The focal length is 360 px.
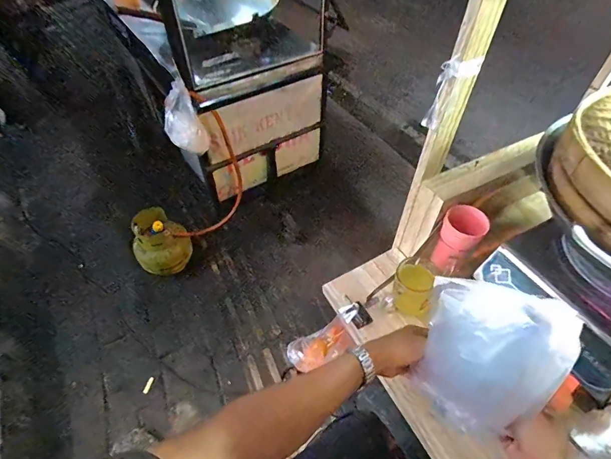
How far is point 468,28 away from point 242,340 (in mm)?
1374

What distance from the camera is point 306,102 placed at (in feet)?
4.690

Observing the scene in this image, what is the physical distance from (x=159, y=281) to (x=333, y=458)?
1.051m

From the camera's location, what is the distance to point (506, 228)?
0.858m

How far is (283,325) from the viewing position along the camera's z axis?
1.603m

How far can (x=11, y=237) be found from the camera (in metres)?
1.846

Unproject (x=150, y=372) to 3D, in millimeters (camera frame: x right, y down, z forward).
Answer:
(-633, 584, 1461)

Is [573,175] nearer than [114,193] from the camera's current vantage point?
Yes

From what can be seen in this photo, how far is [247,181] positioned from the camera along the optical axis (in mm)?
1546

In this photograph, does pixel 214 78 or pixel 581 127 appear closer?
pixel 581 127

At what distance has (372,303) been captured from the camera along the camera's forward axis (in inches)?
28.86

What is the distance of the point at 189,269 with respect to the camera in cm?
169.0

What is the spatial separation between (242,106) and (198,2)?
0.496 m

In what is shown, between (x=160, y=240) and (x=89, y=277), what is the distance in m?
0.366

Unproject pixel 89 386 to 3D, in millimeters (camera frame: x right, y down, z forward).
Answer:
(-866, 627, 1434)

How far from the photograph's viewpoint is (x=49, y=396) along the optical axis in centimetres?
150.2

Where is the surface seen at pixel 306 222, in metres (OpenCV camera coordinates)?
(0.004, -0.034, 1.782)

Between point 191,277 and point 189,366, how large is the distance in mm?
397

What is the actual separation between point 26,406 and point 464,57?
1854mm

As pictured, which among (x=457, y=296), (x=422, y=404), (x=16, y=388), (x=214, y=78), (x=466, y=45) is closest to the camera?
(x=457, y=296)

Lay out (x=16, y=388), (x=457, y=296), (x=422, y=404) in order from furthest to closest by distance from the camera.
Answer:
(x=16, y=388) > (x=422, y=404) > (x=457, y=296)

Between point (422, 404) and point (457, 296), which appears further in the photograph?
point (422, 404)

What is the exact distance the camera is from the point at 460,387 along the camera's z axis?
474 millimetres
